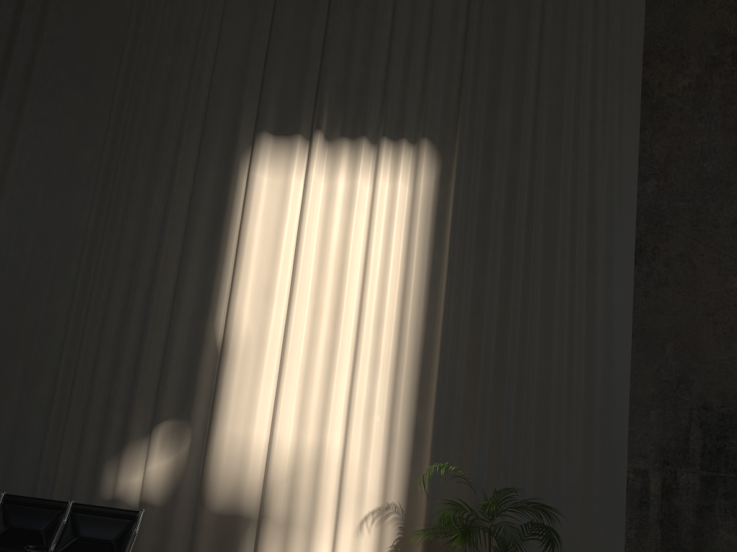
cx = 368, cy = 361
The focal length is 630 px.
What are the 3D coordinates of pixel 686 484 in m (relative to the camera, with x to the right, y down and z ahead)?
(2.64, 1.02, 5.24)

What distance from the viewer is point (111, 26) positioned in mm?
6653

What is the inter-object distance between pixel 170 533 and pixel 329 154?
3.80m

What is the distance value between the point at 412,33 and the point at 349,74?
73 cm

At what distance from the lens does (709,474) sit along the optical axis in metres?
5.24

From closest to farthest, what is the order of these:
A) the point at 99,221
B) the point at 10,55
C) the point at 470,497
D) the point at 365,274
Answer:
the point at 470,497
the point at 365,274
the point at 99,221
the point at 10,55

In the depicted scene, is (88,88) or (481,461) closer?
(481,461)

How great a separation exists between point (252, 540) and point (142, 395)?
5.49ft

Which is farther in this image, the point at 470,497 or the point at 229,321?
the point at 229,321

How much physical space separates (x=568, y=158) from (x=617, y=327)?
1.62 meters

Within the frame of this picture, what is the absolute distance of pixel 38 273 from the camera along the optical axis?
6228 mm

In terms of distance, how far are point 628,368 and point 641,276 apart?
0.88m

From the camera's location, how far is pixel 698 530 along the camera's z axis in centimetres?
517

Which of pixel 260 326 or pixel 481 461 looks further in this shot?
pixel 260 326

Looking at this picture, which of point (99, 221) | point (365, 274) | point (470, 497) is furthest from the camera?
point (99, 221)

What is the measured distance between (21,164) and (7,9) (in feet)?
6.03

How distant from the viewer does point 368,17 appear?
6282mm

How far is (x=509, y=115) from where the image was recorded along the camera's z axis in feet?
19.4

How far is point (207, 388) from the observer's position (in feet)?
19.1

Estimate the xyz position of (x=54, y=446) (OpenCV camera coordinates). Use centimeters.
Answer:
(-292, 79, 588)

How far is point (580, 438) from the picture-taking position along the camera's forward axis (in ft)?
17.3

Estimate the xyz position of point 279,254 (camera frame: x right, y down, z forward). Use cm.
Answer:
(-83, -100, 591)

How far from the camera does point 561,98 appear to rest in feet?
19.2
